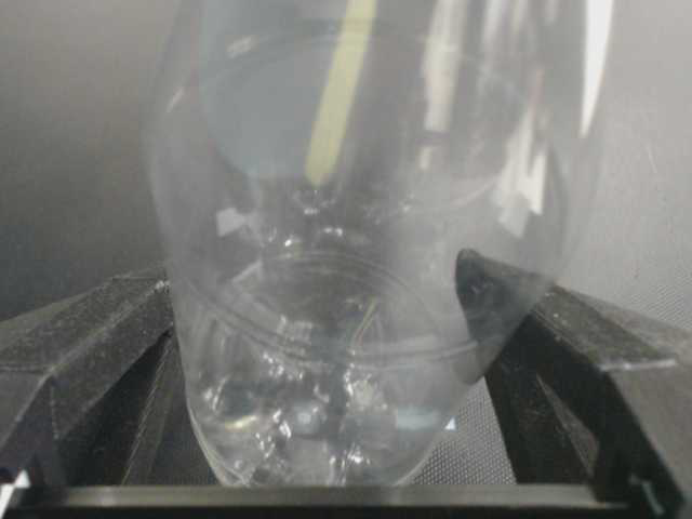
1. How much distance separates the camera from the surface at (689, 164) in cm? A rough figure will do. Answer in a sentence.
From the viewpoint of this photo, the surface at (689, 164) is 21 centimeters away.
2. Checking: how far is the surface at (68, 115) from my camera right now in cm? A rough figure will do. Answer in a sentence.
The depth of the surface at (68, 115) is 21 centimeters.
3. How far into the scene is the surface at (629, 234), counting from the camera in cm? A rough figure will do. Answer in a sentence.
Measured from the camera, the surface at (629, 234) is 20 centimeters away.
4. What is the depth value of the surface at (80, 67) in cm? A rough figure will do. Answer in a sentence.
The surface at (80, 67) lies at roughly 23 centimeters from the camera.
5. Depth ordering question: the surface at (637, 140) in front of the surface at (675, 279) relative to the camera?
nope
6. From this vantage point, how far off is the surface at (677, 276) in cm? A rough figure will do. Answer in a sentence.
The estimated depth of the surface at (677, 276) from the camera is 19 centimeters.
